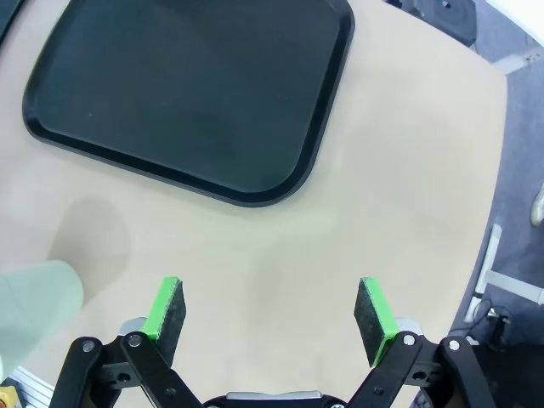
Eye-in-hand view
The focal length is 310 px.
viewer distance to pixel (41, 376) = 30 cm.
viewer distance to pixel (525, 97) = 119 cm.
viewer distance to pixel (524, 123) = 119 cm.
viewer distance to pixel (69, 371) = 7 cm.
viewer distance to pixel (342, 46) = 29 cm.
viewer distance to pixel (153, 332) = 9 cm.
